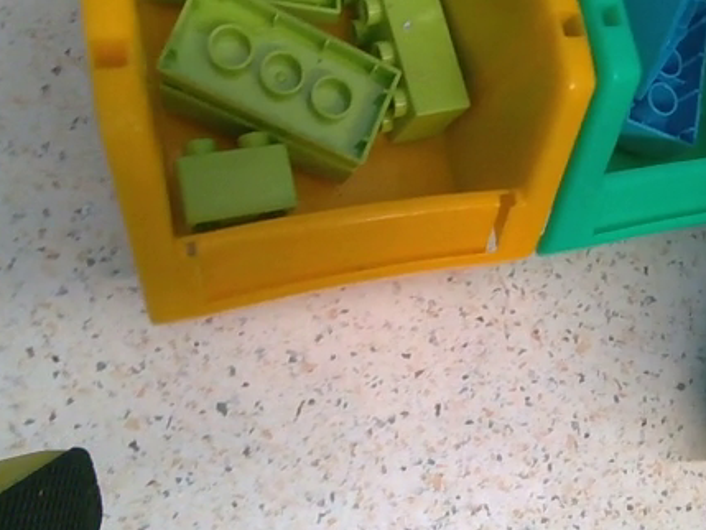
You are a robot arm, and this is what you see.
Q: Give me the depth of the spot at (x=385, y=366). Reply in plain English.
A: Looking through the camera, the spot at (x=385, y=366) is about 22.1 centimetres away.
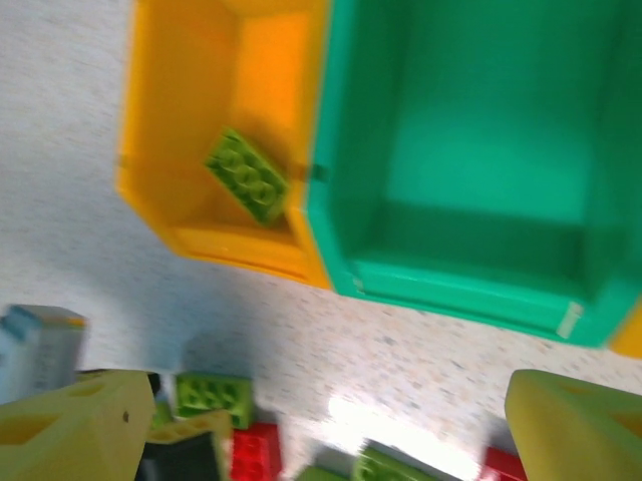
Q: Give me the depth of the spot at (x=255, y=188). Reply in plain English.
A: Looking through the camera, the spot at (x=255, y=188) is about 24.2 centimetres away.
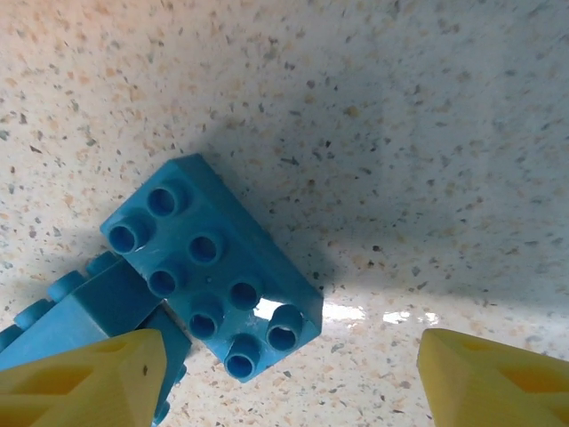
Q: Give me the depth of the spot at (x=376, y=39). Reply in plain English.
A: Looking through the camera, the spot at (x=376, y=39) is about 9.4 centimetres away.
